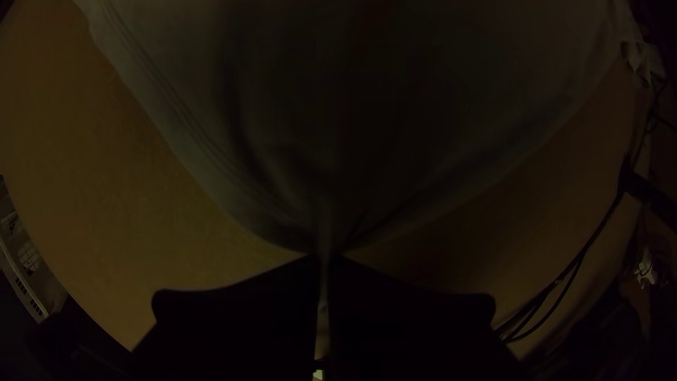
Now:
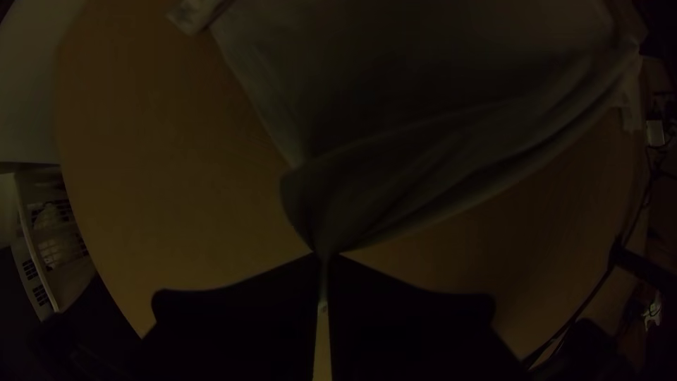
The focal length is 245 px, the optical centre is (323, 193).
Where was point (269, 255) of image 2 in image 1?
[119, 185]
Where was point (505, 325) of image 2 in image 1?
[493, 266]
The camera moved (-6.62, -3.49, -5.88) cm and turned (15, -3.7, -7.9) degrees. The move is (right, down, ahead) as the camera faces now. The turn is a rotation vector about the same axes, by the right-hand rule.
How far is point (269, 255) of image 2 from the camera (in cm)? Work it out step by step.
Same point in image 1: (119, 185)
Lens distortion: too large to triangulate
Depth ≈ 16.2 cm
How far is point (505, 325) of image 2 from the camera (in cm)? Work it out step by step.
Same point in image 1: (493, 266)
Lens distortion: too large to triangulate
Depth ≈ 15.7 cm
